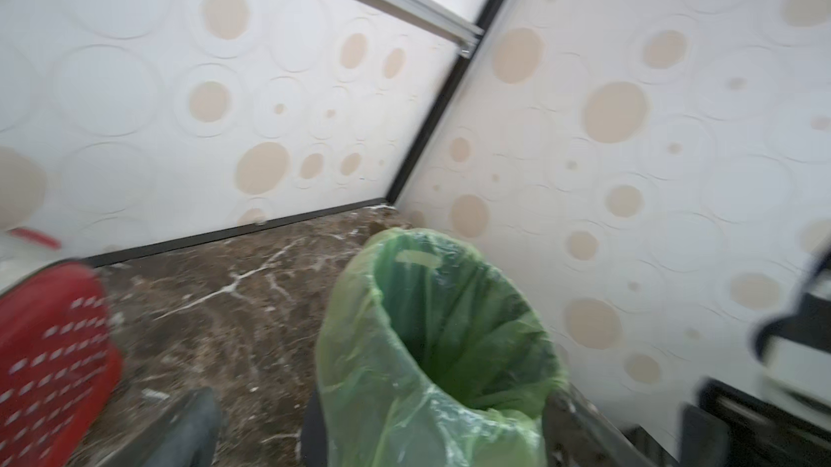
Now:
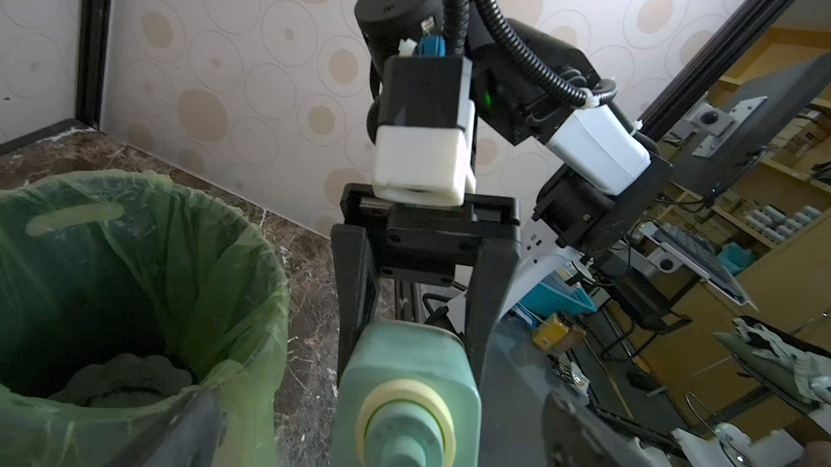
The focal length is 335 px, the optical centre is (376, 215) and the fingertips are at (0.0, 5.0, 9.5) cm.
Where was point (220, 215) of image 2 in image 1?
[508, 293]
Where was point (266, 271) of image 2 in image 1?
[542, 356]
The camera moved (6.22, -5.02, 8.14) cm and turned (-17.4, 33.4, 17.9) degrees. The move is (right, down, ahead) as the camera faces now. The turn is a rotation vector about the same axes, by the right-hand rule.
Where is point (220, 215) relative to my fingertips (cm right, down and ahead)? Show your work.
Same point in image 1: (508, 293)
Lens distortion: small
Corrected for the turn = (508, 293) rotated by (17.4, -33.4, -17.9) degrees = (307, 176)
Disparity in x = 307 - 220 = 87 px
Pixels from centre = 307 - 376 = -69 px
Depth = (focal length * move right - pixels from centre * move ahead) / disparity = (335 * 6.22 - (-69) * 8.14) / 87 = (2083.7 - (-561.66)) / 87 = 2645.36 / 87 = 30.4 cm
Right of the camera = (x - centre x) * depth / focal length = (220 - 376) * 30.4 / 335 = -14.2 cm
Down from the camera = (y - centre y) * depth / focal length = (215 - 215) * 30.4 / 335 = 0.0 cm
Offset = (right, down, depth) - fingertips = (-14.2, 0.0, 30.4) - (0.0, 5.0, 9.5) = (-14.2, -5.0, 20.9) cm
Between the fingers? no
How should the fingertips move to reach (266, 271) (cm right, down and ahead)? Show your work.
Same point in image 1: (542, 356)
Lens distortion: small
Corrected for the turn = (542, 356) rotated by (17.4, -33.4, -17.9) degrees = (347, 217)
Disparity in x = 347 - 266 = 81 px
Pixels from centre = 347 - 376 = -29 px
Depth = (focal length * move right - pixels from centre * move ahead) / disparity = (335 * 6.22 - (-29) * 8.14) / 81 = (2083.7 - (-236.06)) / 81 = 2319.76 / 81 = 28.6 cm
Right of the camera: about -9.5 cm
Down from the camera: about 4.5 cm
Offset = (right, down, depth) - fingertips = (-9.5, 4.5, 28.6) - (0.0, 5.0, 9.5) = (-9.5, -0.5, 19.1) cm
Between the fingers? no
